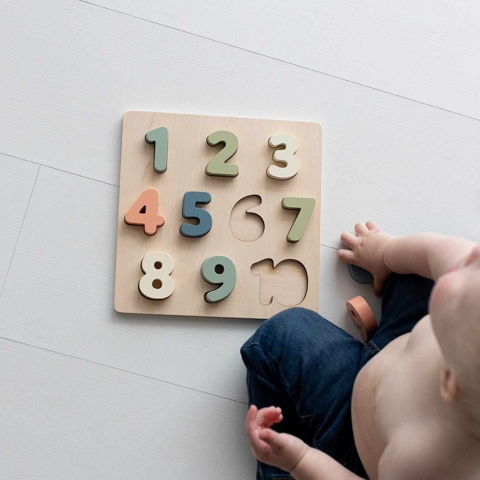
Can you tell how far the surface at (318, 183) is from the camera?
That's 0.828 m.
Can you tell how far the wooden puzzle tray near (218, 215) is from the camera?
That's 0.817 m.
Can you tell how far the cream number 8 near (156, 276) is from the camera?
That's 0.800 m.
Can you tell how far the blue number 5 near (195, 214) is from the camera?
That's 0.806 m.
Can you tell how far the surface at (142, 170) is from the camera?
That's 0.816 m.
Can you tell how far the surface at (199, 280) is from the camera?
That's 0.810 m.
